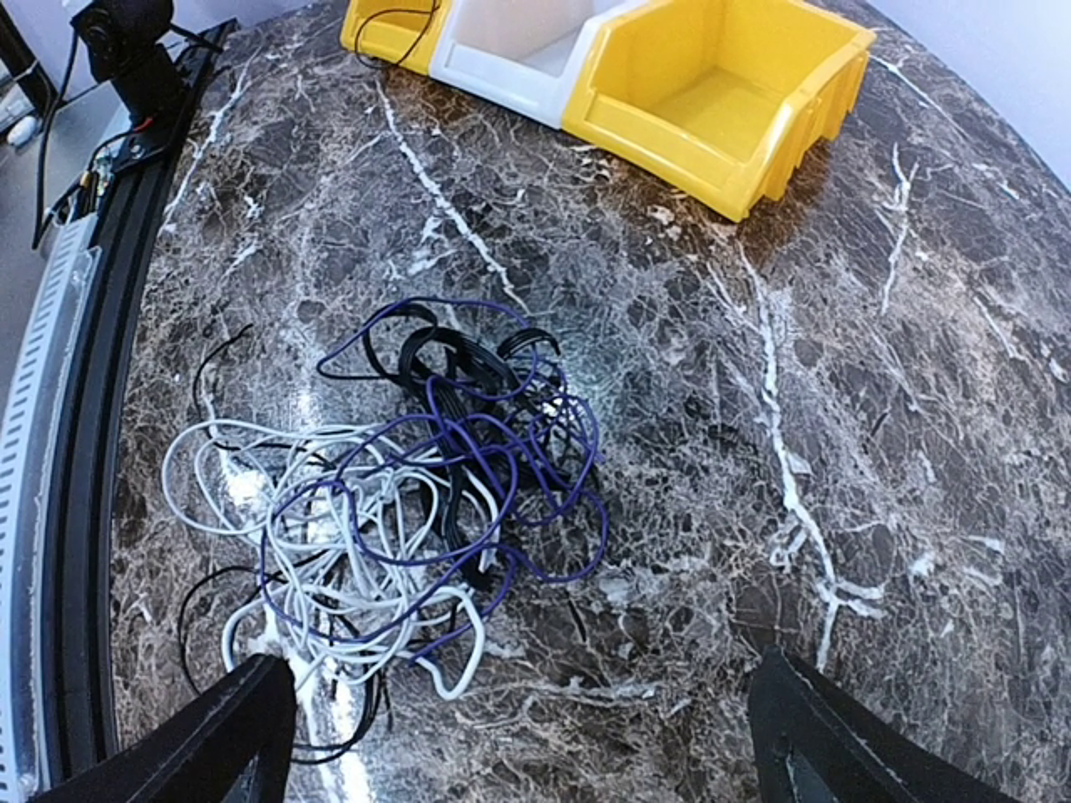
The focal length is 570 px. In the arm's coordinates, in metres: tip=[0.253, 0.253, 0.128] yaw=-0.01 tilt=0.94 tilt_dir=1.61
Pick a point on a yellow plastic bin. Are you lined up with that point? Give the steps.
Yellow plastic bin: pixel (712, 92)
Going straight down, the gripper lands at: (546, 690)
Error right in the picture: about 0.126 m
Error up in the picture: about 0.360 m
Picture right, in the arm's axes = (cos(yaw), sin(yaw)) = (cos(-0.01), sin(-0.01)) = (1.000, -0.010)
Picture up, in the arm's axes = (-sin(yaw), cos(yaw)) = (0.010, 1.000)
Move = error right * picture right + error up * picture up = 0.126 * (1.000, -0.010) + 0.360 * (0.010, 1.000) = (0.130, 0.359) m
Target = tip + move = (0.253, 0.253) + (0.130, 0.359) = (0.383, 0.612) m
Distance to move = sqrt(0.130^2 + 0.359^2) = 0.382 m
Lined up (within 0.02 m)? 0.382 >= 0.02, so no
